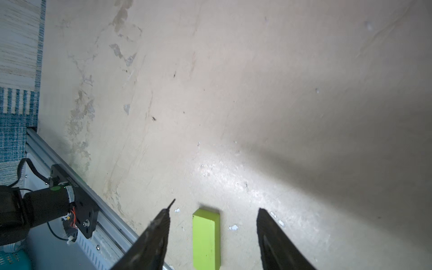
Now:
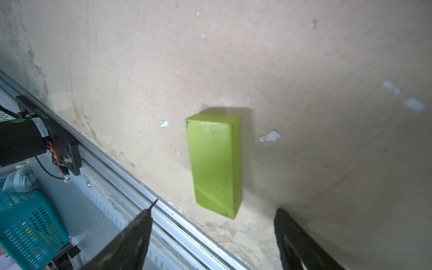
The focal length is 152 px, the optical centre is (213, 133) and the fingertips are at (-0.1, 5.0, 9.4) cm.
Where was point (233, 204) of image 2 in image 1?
[215, 267]
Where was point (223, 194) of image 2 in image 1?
[210, 259]
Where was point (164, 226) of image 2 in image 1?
out of view
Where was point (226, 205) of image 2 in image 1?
[211, 266]
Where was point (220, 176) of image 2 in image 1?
[208, 249]
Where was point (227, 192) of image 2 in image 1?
[212, 258]
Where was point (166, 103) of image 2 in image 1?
[180, 198]
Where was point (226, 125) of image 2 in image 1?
[213, 222]
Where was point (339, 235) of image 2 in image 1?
out of view
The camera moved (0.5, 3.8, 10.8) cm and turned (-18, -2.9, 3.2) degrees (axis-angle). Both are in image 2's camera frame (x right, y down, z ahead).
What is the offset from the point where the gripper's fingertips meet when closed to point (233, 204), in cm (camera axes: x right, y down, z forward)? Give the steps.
Match in image 1: (215, 267)
Lens distortion: small
Without the rotation = (215, 267) rotated by (18, 2.9, -3.2) degrees = (227, 199)
Shift in x = 227 - 233 = -6 px, too small to triangulate
Estimated depth ~ 9.2 cm
Right of the camera ~ 1.2 cm
Down from the camera ~ 4.1 cm
Offset = (right, down, depth) - fingertips = (1.2, 4.1, 9.2) - (-0.1, 5.0, 9.4) = (1.3, -0.9, -0.2) cm
Would closing now pinch that exact spot? yes
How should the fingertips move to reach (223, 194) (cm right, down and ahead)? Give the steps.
Match in image 1: (210, 259)
Lens distortion: small
Without the rotation = (210, 259) rotated by (18, 2.9, -3.2) degrees = (222, 193)
Shift in x = 222 - 223 = -1 px, too small to triangulate
Estimated depth ~ 9.3 cm
Right of the camera ~ 0.6 cm
Down from the camera ~ 3.5 cm
Offset = (right, down, depth) - fingertips = (0.6, 3.5, 9.3) - (-0.1, 5.0, 9.4) = (0.7, -1.5, -0.1) cm
Would closing now pinch that exact spot? maybe
